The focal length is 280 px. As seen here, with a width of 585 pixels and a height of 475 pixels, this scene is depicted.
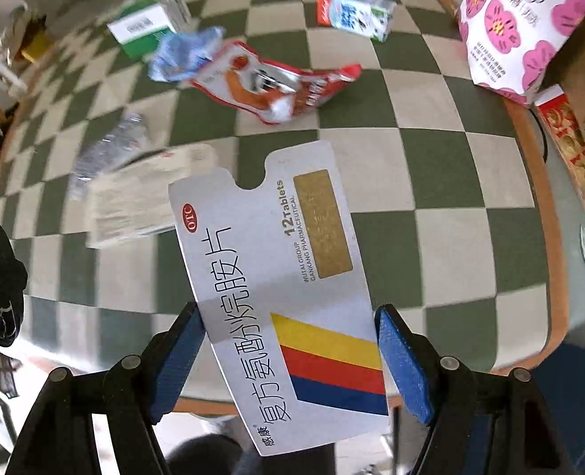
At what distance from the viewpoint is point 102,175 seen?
251 millimetres

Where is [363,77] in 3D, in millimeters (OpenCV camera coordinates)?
(73, -164, 240)

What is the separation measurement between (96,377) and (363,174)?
225 mm

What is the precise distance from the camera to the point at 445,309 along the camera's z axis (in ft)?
0.650

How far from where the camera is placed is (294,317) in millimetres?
105

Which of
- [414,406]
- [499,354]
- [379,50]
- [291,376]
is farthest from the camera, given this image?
[379,50]

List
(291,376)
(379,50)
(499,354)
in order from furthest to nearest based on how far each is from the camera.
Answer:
(379,50)
(499,354)
(291,376)

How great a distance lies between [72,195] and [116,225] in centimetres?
10.3

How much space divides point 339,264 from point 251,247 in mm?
35

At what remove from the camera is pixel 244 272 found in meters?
0.105

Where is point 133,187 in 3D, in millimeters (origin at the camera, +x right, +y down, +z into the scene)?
(-160, -50, 241)

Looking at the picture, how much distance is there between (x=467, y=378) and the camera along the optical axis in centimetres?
6.1

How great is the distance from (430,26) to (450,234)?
0.283 meters

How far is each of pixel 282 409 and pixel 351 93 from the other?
26.2 centimetres

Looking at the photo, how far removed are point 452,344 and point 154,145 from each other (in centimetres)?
34.1

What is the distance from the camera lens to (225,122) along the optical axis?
0.802 ft

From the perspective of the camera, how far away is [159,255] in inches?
9.00

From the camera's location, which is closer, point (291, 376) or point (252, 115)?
point (291, 376)

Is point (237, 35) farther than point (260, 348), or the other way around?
point (237, 35)

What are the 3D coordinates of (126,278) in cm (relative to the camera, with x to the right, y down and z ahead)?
(-16.0, 4.0, 22.8)

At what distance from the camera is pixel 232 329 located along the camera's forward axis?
0.105 m

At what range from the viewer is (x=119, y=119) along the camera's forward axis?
26.4 centimetres

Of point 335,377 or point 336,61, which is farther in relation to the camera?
point 336,61
